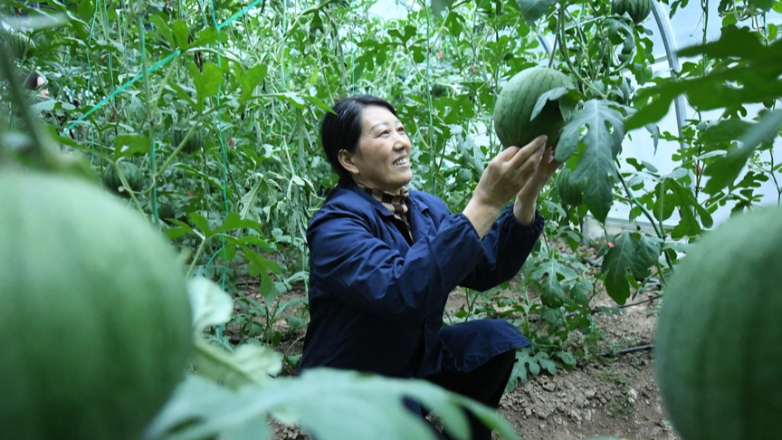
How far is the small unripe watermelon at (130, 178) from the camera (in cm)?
252.5
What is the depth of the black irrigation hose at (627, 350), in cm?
386.0
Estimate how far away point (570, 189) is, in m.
2.078
